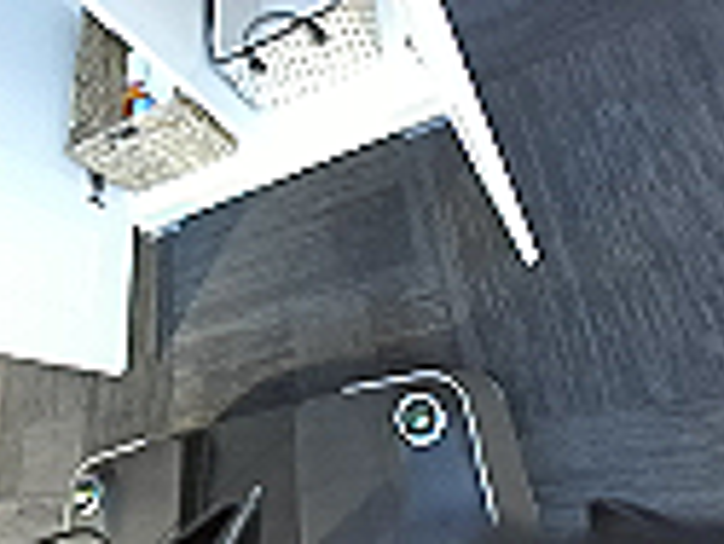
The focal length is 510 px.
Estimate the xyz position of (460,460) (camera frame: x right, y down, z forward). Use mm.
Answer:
(105, 202, 544)

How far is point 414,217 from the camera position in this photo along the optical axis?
98.3cm

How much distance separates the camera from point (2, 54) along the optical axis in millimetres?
976

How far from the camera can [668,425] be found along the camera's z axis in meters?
0.73

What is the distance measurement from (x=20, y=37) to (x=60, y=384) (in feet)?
2.63

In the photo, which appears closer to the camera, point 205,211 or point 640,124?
point 640,124

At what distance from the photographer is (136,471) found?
2.395ft

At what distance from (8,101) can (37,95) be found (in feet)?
0.25

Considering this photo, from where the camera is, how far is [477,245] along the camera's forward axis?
3.000 feet

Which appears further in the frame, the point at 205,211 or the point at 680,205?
the point at 205,211

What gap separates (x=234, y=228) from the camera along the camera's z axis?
3.787 ft

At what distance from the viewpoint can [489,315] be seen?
34.33 inches

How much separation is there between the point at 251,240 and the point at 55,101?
20.50 inches

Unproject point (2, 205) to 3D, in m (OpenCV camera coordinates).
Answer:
(-0.664, -0.124, 0.903)

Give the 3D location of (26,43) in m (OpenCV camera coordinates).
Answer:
(-0.710, -0.484, 1.036)

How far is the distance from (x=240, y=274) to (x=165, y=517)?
0.54m

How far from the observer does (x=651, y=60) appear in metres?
0.89

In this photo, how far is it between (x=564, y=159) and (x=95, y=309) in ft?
3.16

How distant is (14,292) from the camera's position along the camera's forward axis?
34.77 inches

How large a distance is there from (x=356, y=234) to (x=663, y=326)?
1.796ft
